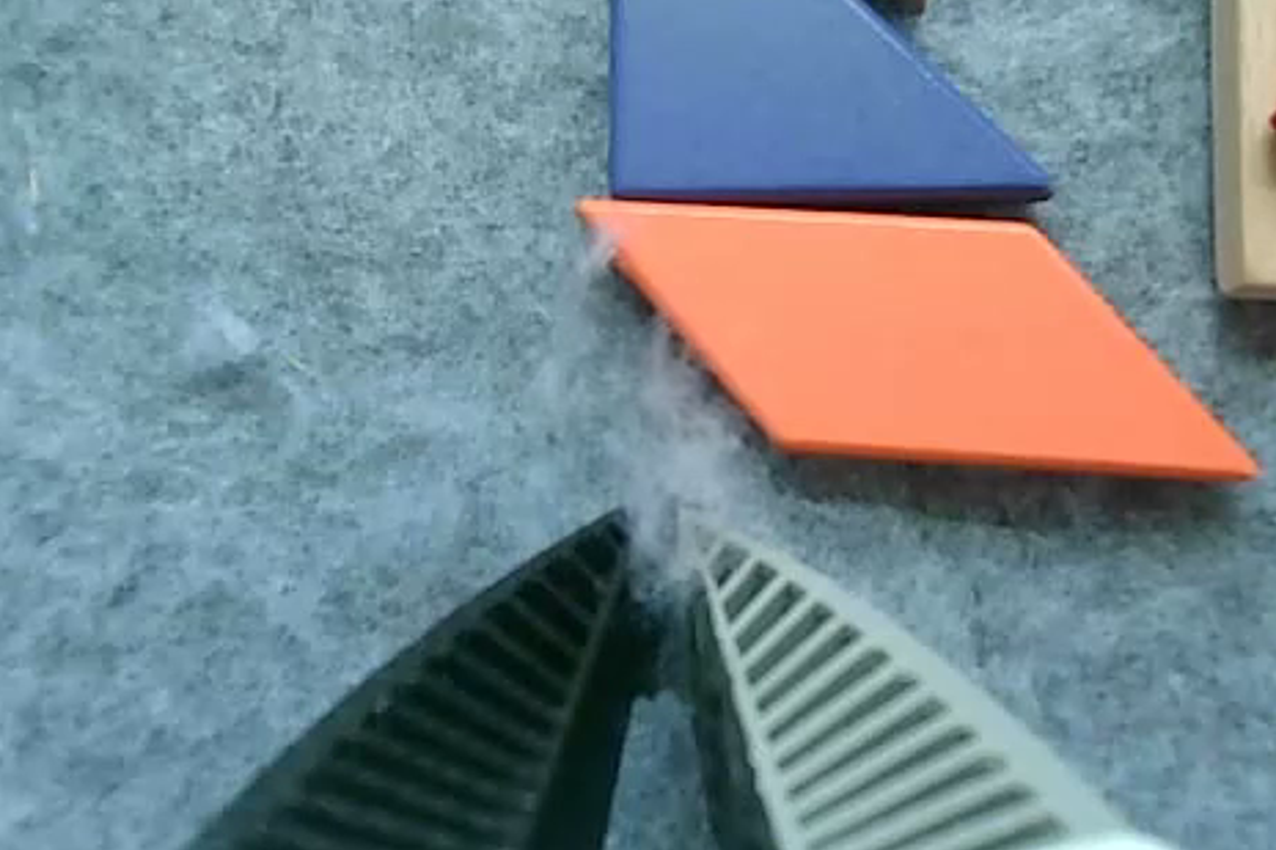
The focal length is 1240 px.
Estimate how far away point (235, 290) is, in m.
0.14
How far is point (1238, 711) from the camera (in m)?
0.13
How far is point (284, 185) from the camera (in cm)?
14.1
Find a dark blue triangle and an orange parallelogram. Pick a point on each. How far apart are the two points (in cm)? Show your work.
Dark blue triangle: at (760, 81), depth ~ 13.0 cm
Orange parallelogram: at (870, 334), depth ~ 12.6 cm
Difference across the image ~ 2.9 cm
Depth difference = 13.0 - 12.6 = 0.4 cm
Distance = sqrt(difference across the image**2 + depth difference**2) = sqrt(2.9**2 + 0.4**2) = 2.9 cm
